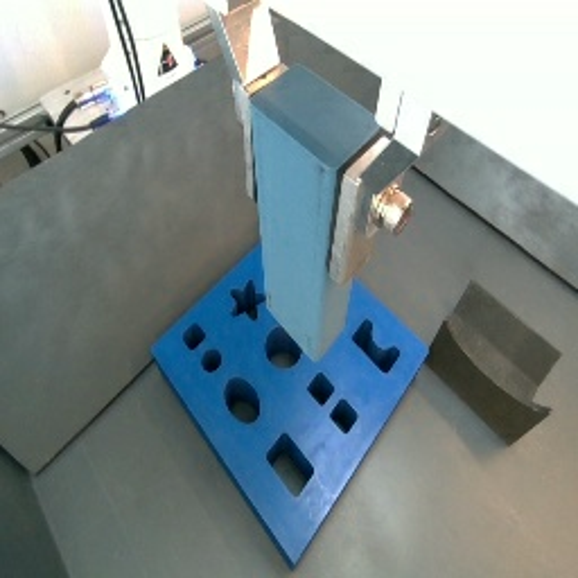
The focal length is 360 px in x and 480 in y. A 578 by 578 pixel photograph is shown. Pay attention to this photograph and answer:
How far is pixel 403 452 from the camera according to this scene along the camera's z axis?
1.313 feet

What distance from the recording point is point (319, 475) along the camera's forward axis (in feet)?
1.120

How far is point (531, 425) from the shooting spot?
1.206 ft

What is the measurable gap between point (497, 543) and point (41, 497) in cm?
48.0

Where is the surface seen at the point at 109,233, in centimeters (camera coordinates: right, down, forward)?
(-20.0, -5.0, 40.6)

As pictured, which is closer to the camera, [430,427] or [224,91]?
[430,427]

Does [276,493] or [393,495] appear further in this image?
[393,495]

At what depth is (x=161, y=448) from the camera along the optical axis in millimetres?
399

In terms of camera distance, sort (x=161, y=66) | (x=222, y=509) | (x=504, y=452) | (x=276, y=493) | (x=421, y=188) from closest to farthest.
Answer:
(x=276, y=493) → (x=222, y=509) → (x=504, y=452) → (x=161, y=66) → (x=421, y=188)

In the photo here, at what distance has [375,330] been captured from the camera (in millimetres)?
415

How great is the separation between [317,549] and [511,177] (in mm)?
467

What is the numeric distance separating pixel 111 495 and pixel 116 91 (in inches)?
19.52

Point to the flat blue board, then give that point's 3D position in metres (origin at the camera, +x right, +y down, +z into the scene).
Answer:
(382,403), at (0.107, 0.089, 0.376)

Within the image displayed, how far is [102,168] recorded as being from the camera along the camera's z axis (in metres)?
0.398

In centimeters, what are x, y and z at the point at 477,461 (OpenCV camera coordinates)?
(22.1, 14.5, 39.7)

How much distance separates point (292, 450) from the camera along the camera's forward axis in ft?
1.223

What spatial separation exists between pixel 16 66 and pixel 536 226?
945 mm

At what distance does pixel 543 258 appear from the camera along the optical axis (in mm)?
523
